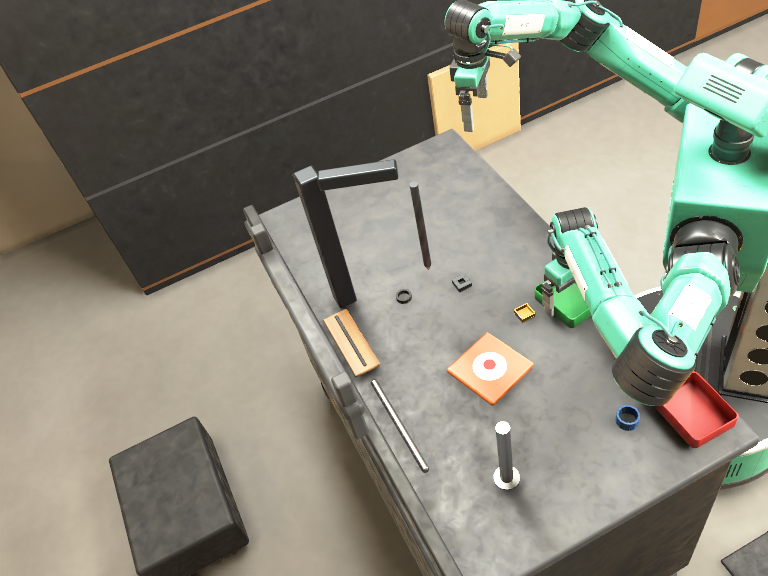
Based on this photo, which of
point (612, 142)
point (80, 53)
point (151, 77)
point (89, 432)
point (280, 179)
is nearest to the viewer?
point (80, 53)

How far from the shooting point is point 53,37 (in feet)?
7.124

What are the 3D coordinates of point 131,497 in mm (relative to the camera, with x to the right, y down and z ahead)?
(-754, 626, 2194)

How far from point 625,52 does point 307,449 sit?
1.508m

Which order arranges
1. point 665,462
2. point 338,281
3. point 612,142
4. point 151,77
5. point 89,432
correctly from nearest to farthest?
point 665,462
point 338,281
point 151,77
point 89,432
point 612,142

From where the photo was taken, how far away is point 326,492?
7.470ft

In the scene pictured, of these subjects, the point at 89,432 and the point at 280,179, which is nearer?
the point at 89,432

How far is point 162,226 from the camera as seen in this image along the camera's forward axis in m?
2.773

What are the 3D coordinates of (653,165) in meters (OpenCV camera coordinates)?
(1.092, -0.496, 2.975)

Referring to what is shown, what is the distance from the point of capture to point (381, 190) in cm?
193.7

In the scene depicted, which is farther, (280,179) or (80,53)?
(280,179)

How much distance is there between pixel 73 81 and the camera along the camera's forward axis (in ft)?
7.479

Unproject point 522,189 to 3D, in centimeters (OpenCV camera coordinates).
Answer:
(56.7, -40.3, 300.8)

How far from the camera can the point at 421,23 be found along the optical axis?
2698 millimetres

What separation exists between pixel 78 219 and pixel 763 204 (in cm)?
285.5

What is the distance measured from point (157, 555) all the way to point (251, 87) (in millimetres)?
1544

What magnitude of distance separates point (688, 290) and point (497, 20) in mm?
637

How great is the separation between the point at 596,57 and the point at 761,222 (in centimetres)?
54.5

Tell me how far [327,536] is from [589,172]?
1.780 metres

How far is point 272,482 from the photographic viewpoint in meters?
2.329

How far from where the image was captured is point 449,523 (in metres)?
1.324

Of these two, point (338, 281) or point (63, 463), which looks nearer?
point (338, 281)

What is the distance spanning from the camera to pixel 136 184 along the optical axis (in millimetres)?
2609
